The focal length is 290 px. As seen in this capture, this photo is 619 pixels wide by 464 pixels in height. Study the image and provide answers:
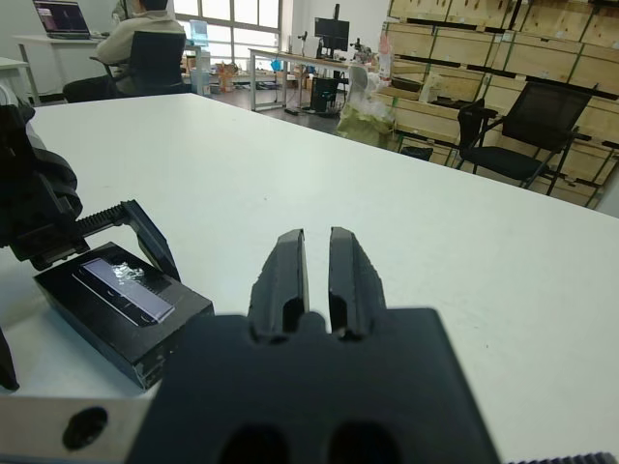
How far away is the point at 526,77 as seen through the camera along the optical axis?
219.6cm

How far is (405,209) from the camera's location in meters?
0.399

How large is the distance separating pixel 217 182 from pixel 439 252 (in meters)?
0.303

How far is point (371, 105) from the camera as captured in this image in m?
2.526

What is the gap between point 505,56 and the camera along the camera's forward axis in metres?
2.250

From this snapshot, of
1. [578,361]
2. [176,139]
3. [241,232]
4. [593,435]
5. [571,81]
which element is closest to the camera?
[593,435]

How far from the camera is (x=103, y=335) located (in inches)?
6.38

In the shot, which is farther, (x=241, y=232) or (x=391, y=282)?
(x=241, y=232)

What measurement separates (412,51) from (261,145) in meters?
3.008

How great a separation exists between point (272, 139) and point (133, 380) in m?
0.540

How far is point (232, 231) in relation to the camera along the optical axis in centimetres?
30.3

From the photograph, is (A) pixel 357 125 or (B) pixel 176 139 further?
(A) pixel 357 125

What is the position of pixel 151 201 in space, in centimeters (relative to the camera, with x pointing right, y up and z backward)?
(-19.6, 5.4, -33.5)

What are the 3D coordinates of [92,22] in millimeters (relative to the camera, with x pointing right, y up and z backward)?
(-2485, 2468, -3017)

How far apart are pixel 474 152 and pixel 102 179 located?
2.240 metres

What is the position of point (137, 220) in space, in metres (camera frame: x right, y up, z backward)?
(-0.135, 0.020, -0.213)

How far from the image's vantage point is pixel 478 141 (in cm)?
219.8

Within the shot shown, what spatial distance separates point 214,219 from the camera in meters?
0.318

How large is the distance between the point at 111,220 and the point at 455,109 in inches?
109.30

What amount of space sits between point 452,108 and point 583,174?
111.2 cm

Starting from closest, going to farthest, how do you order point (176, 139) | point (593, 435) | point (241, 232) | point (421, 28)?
point (593, 435) → point (241, 232) → point (176, 139) → point (421, 28)

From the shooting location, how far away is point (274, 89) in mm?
4896

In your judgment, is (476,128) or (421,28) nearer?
(476,128)
